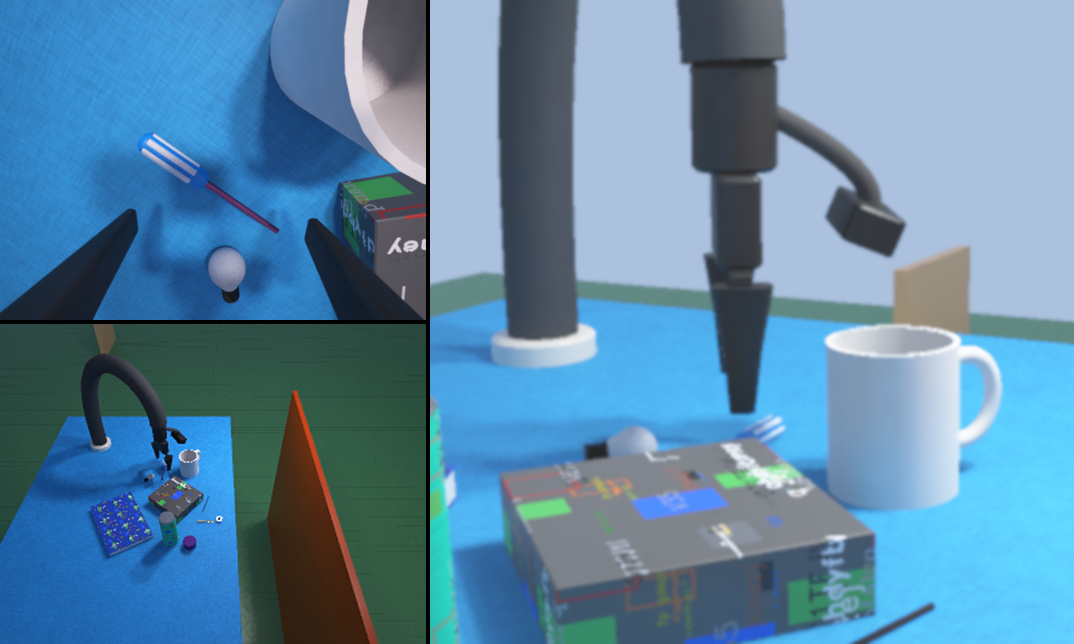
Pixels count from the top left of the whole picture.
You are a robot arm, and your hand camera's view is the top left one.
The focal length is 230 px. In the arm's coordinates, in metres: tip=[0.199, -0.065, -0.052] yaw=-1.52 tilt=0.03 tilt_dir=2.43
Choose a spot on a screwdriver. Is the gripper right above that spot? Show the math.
Screwdriver: at (189, 172)
Spot straight below the gripper: (223, 181)
Offset right in the image ≈ -0.020 m
Offset up in the image ≈ 0.012 m
Image right, in the arm's axes = (cos(yaw), sin(yaw)) = (cos(-1.52), sin(-1.52)) = (0.051, -0.999)
Image up, in the arm's axes = (-sin(yaw), cos(yaw)) = (0.999, 0.051)
Move = offset right × image right + offset up × image up = -0.020 × (0.051, -0.999) + 0.012 × (0.999, 0.051) = (0.011, 0.021) m
New position = tip + move = (0.199, -0.065) + (0.011, 0.021) = (0.210, -0.044) m
Distance to move = √(0.011² + 0.021²) = 0.024 m
Lined up (within 0.02 m)? 0.024 ≥ 0.02, so no
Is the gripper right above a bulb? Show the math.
Bulb: at (227, 272)
Spot straight below the gripper: (223, 181)
Offset right in the image ≈ 0.006 m
Offset up in the image ≈ -0.056 m
Image right, in the arm's axes = (cos(yaw), sin(yaw)) = (cos(-1.52), sin(-1.52)) = (0.051, -0.999)
Image up, in the arm's axes = (-sin(yaw), cos(yaw)) = (0.999, 0.051)
Move = offset right × image right + offset up × image up = 0.006 × (0.051, -0.999) + (-0.056) × (0.999, 0.051) = (-0.056, -0.009) m
New position = tip + move = (0.199, -0.065) + (-0.056, -0.009) = (0.143, -0.074) m
Distance to move = √((-0.056)² + (-0.009)²) = 0.057 m
Lined up (within 0.02 m)? 0.057 ≥ 0.02, so no
